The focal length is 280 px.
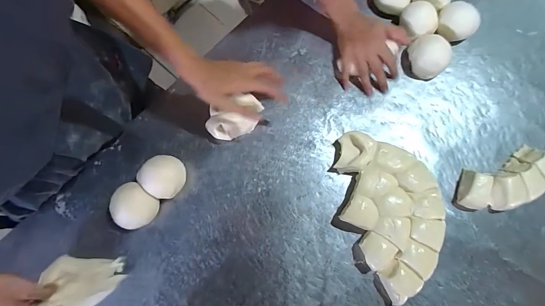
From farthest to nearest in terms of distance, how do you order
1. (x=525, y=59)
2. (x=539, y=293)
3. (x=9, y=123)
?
(x=525, y=59) → (x=539, y=293) → (x=9, y=123)

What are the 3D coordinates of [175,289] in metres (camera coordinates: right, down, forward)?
(-0.173, 0.244, 0.501)

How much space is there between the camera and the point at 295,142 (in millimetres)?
556

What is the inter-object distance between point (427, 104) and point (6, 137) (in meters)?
0.656

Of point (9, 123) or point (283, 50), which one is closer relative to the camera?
point (9, 123)

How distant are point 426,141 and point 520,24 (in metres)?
0.354

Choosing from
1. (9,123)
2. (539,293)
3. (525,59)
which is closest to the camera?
(9,123)

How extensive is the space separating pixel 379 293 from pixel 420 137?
31.1cm

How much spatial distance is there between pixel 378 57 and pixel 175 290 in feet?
1.932

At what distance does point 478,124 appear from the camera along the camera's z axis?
56.0 centimetres

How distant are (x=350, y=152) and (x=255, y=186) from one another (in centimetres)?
19.1

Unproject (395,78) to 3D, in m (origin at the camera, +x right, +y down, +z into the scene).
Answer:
(0.256, -0.156, 0.578)

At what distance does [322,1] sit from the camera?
0.537 metres

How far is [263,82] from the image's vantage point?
475mm

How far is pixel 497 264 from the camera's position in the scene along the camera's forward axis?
49.3cm

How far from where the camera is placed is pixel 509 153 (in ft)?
1.777

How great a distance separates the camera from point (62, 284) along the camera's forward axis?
0.469 meters

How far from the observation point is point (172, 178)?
0.490m

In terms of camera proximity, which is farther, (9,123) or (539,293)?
(539,293)

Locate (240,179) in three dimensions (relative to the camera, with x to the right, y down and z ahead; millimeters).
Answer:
(-62, 51, 539)

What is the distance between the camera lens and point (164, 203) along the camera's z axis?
1.781 feet

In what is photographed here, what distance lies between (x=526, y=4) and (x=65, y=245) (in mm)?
1071

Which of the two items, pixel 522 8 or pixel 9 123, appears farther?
pixel 522 8
